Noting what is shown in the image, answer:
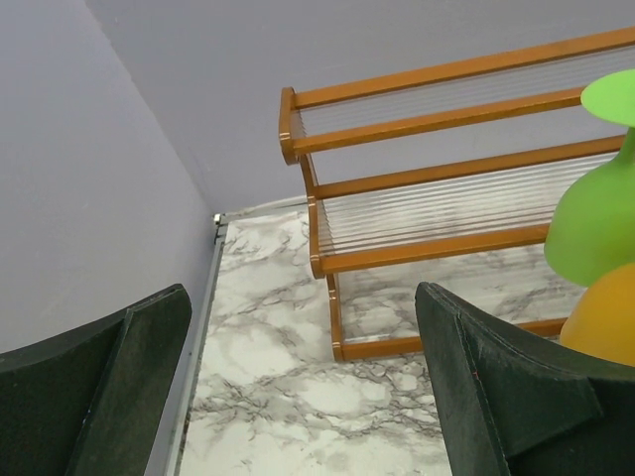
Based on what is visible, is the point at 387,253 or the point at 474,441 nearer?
the point at 474,441

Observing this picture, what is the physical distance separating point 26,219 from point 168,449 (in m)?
0.34

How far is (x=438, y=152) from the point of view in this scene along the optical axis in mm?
675

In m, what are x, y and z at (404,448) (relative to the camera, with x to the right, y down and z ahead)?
(0.095, 0.236, 0.443)

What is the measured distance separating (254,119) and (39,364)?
0.62 metres

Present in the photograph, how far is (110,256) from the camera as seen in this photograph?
0.47 metres

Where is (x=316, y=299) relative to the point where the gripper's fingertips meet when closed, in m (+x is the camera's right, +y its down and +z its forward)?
(-0.001, 0.069, 0.452)

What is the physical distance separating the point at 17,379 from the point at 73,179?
443 mm

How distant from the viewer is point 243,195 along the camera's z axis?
0.77 meters

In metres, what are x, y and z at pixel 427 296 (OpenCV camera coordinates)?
(0.037, 0.019, 0.137)

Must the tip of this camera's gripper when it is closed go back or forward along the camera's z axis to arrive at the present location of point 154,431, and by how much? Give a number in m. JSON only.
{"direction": "back", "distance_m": 0.032}

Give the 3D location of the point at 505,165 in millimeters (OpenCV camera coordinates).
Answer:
(233, -99, 489)

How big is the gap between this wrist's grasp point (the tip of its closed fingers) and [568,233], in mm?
287

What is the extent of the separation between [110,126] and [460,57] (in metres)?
0.51

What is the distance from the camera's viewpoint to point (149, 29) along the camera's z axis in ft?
1.76

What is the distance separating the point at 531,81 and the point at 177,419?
594mm

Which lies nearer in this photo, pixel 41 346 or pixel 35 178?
pixel 41 346

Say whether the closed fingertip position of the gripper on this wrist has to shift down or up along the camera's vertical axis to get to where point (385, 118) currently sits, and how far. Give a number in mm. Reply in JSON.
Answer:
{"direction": "up", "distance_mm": 154}

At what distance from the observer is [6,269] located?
338 millimetres

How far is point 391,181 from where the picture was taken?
0.51 metres

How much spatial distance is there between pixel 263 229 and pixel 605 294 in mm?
560

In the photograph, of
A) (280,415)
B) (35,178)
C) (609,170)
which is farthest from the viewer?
(280,415)

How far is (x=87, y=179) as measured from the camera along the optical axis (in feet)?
1.49

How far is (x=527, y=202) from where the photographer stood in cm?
63.9

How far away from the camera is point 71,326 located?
0.40m

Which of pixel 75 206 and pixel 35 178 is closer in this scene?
pixel 35 178

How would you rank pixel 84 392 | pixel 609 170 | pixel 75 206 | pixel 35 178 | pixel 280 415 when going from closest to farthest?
pixel 84 392 → pixel 609 170 → pixel 35 178 → pixel 75 206 → pixel 280 415
